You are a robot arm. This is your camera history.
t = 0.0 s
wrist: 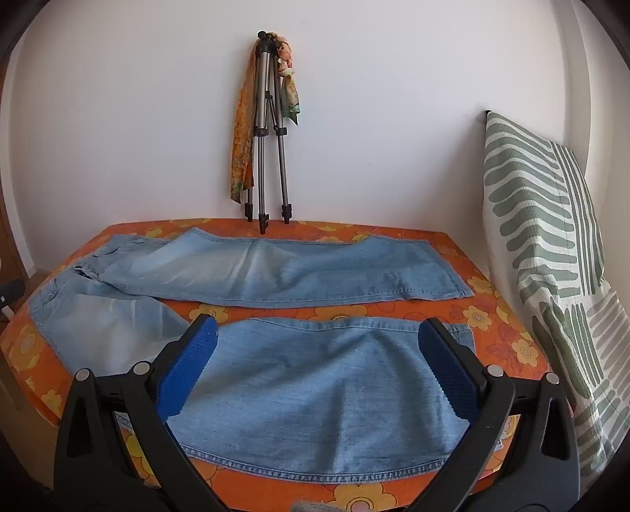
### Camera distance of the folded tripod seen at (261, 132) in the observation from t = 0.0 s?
around 0.486 m

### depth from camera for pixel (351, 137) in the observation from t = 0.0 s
around 0.573 m

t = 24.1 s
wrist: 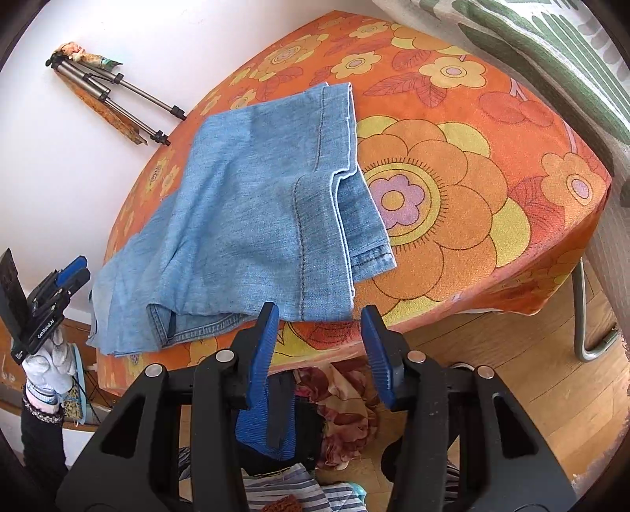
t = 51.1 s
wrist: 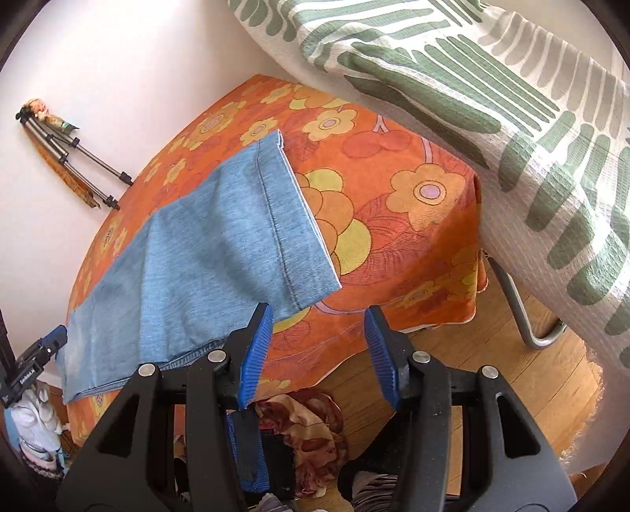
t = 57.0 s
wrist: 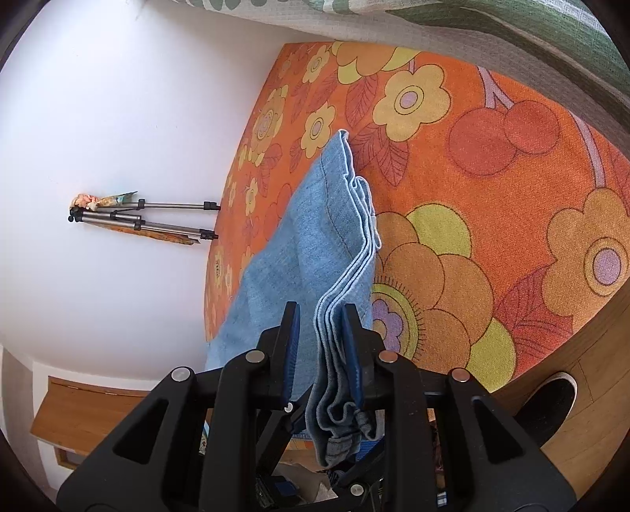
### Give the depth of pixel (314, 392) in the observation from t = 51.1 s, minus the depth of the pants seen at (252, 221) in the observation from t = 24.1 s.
0.286 m

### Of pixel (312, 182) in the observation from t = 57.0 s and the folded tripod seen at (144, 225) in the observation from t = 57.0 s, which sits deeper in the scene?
the folded tripod seen at (144, 225) in the observation from t = 57.0 s

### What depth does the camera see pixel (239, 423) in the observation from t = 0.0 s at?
around 0.198 m

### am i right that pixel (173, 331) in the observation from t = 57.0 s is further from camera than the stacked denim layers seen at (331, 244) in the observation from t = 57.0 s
yes

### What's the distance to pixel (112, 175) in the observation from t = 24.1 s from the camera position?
around 0.583 m

